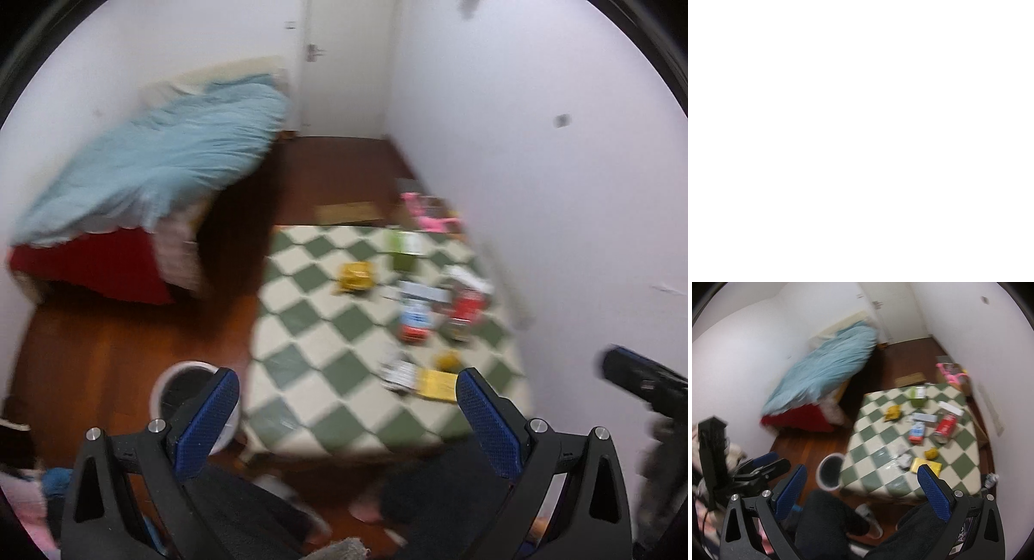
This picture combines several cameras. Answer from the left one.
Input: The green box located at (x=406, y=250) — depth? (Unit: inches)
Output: ~23.0 inches.
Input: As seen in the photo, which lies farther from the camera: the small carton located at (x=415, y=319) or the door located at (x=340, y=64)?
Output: The door.
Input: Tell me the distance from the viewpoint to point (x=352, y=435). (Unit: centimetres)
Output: ~38.5 centimetres.
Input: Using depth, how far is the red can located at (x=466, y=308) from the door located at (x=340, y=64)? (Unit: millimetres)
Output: ~2465 millimetres.
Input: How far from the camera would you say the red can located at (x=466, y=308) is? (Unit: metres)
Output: ~0.491 metres.
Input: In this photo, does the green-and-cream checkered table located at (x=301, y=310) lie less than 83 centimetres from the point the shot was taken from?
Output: Yes.
